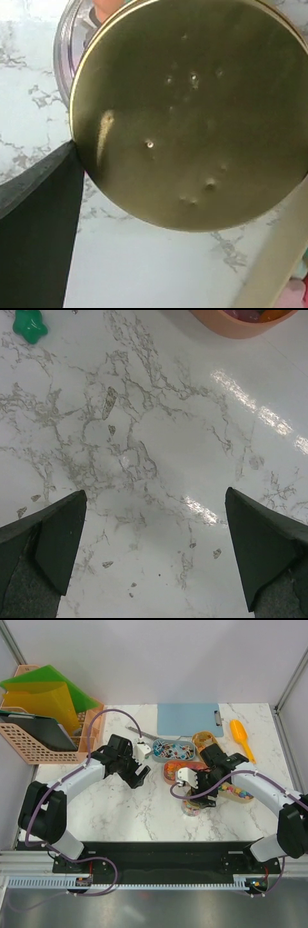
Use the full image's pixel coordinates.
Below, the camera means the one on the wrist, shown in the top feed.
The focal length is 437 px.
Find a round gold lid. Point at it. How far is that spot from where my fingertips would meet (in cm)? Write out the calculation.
Where the fingertips would meet: pixel (200, 155), depth ≈ 14.9 cm
Round gold lid: pixel (197, 104), depth ≈ 12.9 cm
Ahead = object depth - fingertip depth = 12.9 - 14.9 = -2.0 cm
Right of the fingertips ≈ -0.1 cm
Down from the fingertips ≈ -1.8 cm
Total distance = sqrt(ahead^2 + right^2 + down^2) = sqrt((-2.0)^2 + (-0.1)^2 + (-1.8)^2) = 2.7 cm
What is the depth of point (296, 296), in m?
0.234
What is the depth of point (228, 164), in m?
0.137
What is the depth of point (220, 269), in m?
0.266
